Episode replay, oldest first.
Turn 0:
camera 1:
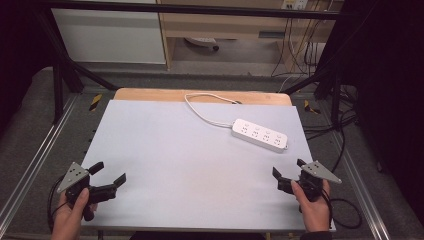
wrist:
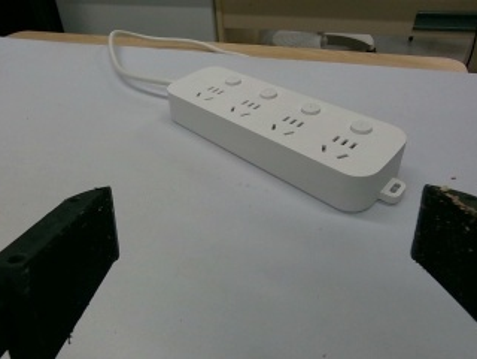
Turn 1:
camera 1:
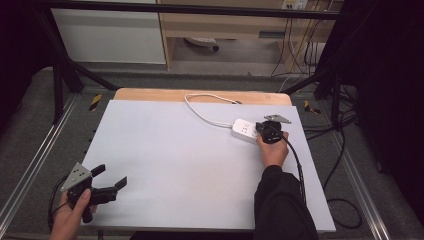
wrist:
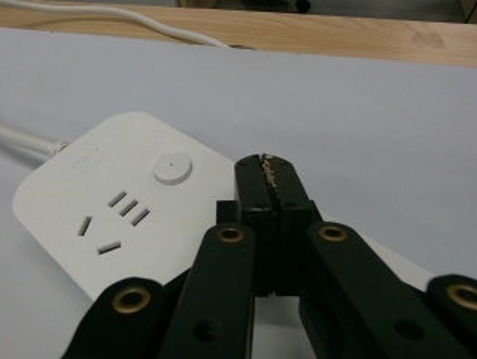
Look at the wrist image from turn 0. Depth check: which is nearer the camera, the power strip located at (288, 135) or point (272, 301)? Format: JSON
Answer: {"value": "point (272, 301)"}
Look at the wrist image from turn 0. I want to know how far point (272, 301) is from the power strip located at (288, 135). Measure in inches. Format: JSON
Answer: {"value_in": 4.5}
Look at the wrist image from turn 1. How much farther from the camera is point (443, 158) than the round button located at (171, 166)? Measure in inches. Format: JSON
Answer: {"value_in": 1.6}
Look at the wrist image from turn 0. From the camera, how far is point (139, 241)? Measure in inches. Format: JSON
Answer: {"value_in": 7.9}
